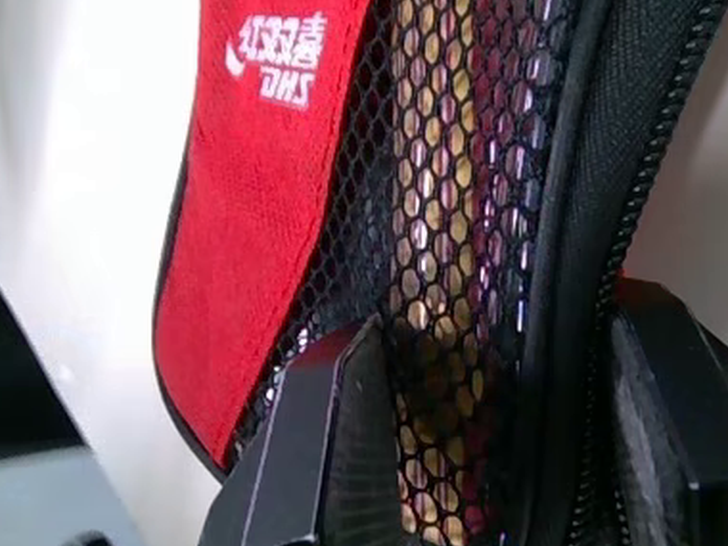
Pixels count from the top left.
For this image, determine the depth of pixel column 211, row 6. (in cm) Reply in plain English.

The distance from the camera to pixel column 211, row 6 is 14.2cm.

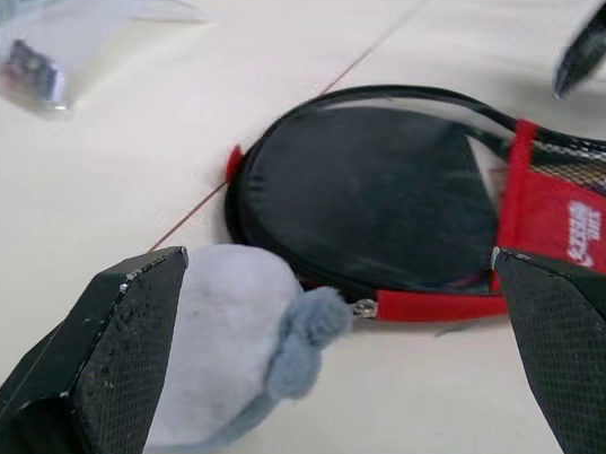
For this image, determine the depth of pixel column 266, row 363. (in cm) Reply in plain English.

The distance from the camera to pixel column 266, row 363 is 14.0cm.

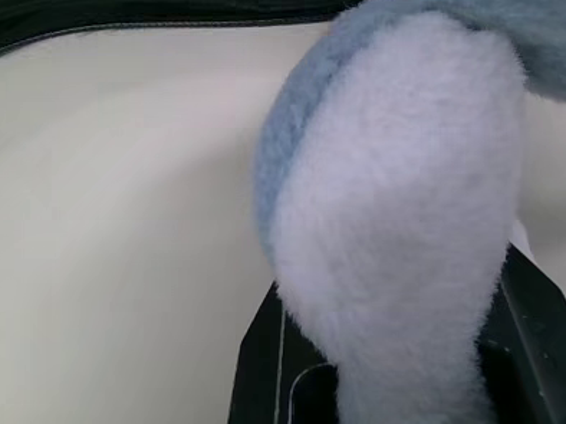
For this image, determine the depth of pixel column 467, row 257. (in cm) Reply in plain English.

The distance from the camera to pixel column 467, row 257 is 5.6cm.

